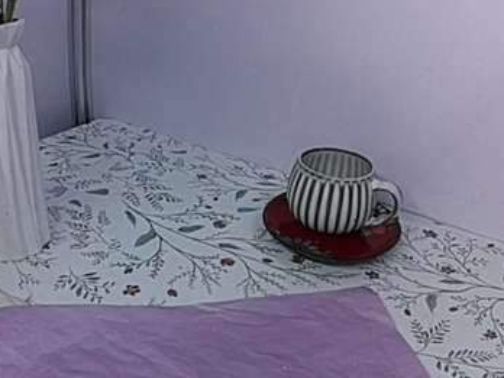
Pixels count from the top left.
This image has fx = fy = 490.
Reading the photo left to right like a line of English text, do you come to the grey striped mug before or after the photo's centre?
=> After
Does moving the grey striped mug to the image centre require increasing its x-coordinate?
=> No
